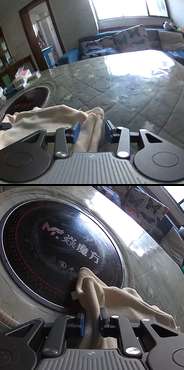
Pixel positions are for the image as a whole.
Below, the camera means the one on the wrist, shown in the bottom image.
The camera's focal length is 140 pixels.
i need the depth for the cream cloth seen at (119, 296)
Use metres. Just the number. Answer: 0.179
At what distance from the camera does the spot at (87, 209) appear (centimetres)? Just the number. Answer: 31.4
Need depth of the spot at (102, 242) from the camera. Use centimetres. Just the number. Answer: 28.2
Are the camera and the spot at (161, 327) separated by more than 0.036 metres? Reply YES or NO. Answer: YES
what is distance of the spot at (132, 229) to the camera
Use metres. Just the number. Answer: 0.435
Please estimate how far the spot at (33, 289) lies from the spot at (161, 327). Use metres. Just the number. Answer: 0.132
